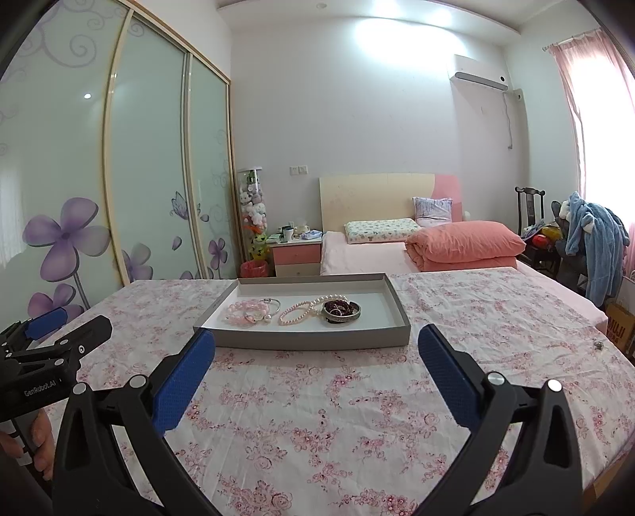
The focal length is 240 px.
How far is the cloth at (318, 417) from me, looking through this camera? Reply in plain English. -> In camera coordinates, the cloth at (318, 417) has a depth of 21.7 centimetres.
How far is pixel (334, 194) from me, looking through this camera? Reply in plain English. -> In camera coordinates, pixel (334, 194) has a depth of 232.1 centimetres.
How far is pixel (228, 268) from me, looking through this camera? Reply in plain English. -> In camera coordinates, pixel (228, 268) has a depth of 222.6 centimetres.
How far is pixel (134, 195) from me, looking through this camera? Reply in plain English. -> In camera coordinates, pixel (134, 195) has a depth of 102.9 centimetres.
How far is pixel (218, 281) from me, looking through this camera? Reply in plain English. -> In camera coordinates, pixel (218, 281) has a depth of 61.9 centimetres.
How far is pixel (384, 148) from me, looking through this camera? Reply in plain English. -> In camera coordinates, pixel (384, 148) has a depth of 223.2 centimetres.
